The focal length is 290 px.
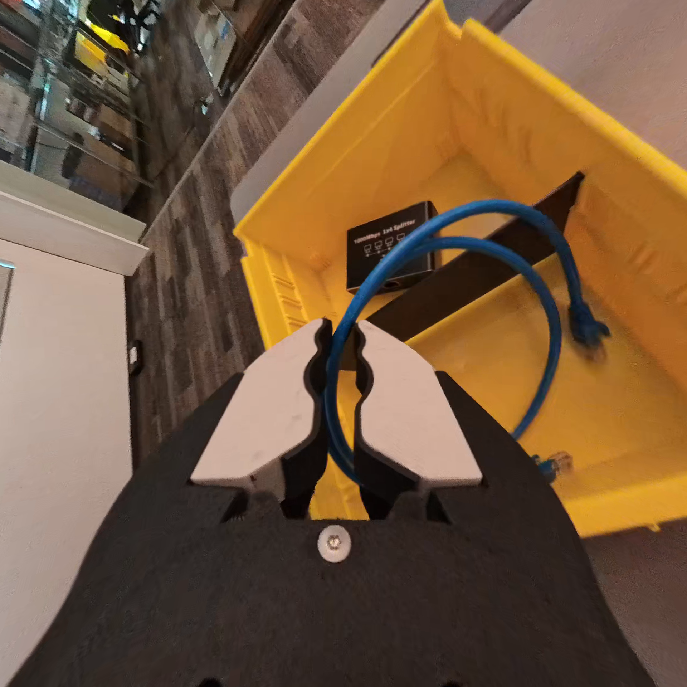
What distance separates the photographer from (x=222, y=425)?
0.252 feet

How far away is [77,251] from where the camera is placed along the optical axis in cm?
247.0

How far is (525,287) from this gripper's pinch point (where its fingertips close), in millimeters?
154

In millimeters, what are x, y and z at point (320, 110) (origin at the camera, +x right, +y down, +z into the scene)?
(-30, -308, 381)

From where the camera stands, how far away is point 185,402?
186.8cm

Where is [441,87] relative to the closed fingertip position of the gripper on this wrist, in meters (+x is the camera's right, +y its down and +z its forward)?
(0.073, -0.180, 0.069)

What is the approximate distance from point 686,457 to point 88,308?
10.622 feet

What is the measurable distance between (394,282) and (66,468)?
2.487 metres

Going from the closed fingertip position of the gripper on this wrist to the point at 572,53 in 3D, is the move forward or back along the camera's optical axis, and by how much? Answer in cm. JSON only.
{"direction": "forward", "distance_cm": 7.6}

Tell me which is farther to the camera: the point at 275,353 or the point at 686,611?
the point at 686,611

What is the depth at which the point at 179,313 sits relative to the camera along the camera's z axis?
6.927ft

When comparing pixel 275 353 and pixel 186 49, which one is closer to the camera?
pixel 275 353

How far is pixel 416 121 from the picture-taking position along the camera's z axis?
228 millimetres

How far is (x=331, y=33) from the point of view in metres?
1.579

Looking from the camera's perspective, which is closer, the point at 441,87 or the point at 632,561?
the point at 632,561

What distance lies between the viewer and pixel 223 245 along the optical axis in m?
1.898

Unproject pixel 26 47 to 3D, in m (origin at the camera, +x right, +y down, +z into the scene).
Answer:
(-2.867, -2.683, 2.608)

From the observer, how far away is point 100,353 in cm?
228.8

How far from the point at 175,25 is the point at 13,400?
430.7cm

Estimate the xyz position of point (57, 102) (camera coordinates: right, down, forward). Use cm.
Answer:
(-280.5, -236.6, 283.0)

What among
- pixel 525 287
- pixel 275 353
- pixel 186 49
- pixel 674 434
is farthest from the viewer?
pixel 186 49

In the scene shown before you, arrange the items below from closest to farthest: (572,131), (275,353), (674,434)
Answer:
(275,353), (572,131), (674,434)

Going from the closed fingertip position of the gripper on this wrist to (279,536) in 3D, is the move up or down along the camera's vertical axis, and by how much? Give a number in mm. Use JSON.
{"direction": "down", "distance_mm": 43}

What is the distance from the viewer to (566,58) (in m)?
0.222

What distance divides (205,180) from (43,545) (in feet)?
8.214

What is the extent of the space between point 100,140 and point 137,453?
9.533ft

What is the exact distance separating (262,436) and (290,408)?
1.1 cm
